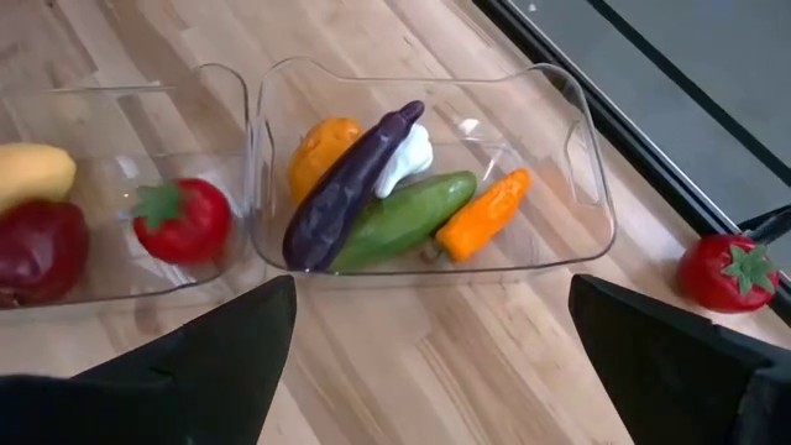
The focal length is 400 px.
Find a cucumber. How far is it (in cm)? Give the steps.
Location: (402, 216)
Opposite edges: (388, 197), (415, 246)
Apparent size = sqrt((415 - 388)**2 + (246 - 197)**2) = 56 px
Real size ~ 4.8 cm
Depth = focal length * real size / apparent size = 400 * 4.8 / 56 = 34.3 cm
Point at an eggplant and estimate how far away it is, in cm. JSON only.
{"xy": [349, 186], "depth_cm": 30.2}
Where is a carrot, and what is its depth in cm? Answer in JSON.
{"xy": [486, 213], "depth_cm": 35.5}
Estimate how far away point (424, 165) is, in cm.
36.4
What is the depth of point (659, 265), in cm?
39.2
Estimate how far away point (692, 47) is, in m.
1.716
